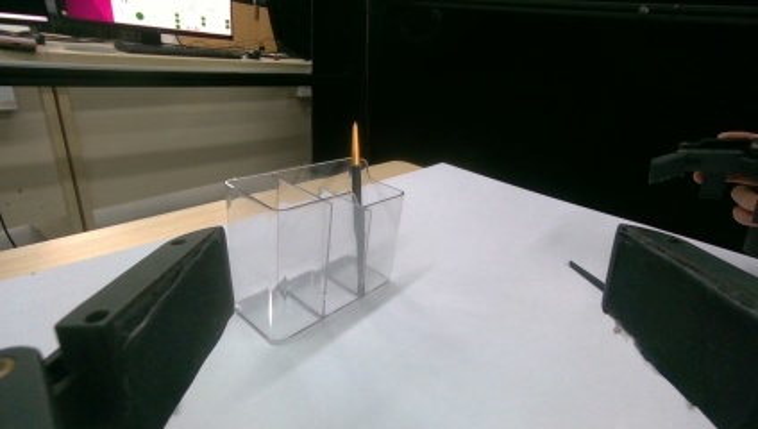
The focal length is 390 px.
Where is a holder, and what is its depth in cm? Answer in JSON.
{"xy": [313, 247], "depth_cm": 25.3}
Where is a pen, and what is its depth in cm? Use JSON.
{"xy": [356, 215], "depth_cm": 27.5}
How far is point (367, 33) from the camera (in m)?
1.436
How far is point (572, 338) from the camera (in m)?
0.307
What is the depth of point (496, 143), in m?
1.359
